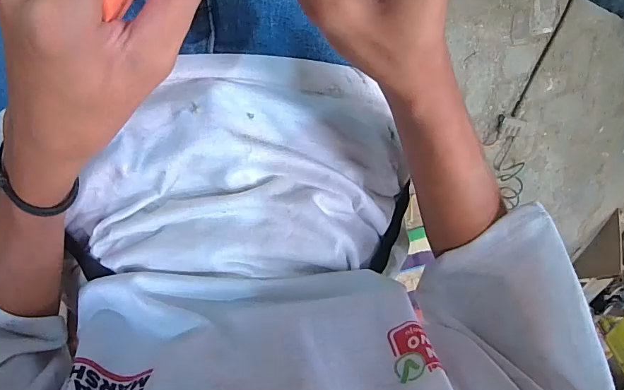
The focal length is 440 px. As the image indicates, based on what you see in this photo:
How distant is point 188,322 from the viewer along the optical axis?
0.856 ft

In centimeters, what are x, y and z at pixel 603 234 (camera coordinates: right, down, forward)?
(159.8, 27.0, 198.6)

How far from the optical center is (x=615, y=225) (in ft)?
6.101

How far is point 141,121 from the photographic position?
25.1 centimetres

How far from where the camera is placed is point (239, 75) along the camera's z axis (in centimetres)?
27.1

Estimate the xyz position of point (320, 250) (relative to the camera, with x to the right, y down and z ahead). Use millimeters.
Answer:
(6, 38, 301)

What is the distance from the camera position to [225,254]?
27.9 centimetres

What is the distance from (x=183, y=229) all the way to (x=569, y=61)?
128.5 centimetres

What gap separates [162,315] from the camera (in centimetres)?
26.2

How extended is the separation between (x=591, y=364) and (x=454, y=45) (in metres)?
0.921

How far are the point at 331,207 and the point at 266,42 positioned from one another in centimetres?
12.4

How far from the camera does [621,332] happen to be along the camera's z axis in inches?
64.69

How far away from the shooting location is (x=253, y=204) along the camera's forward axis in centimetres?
28.3

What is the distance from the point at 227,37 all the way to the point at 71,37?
0.547ft

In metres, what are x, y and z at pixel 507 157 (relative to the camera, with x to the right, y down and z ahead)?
(0.636, -0.102, 1.304)

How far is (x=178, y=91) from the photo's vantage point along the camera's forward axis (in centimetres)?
25.4
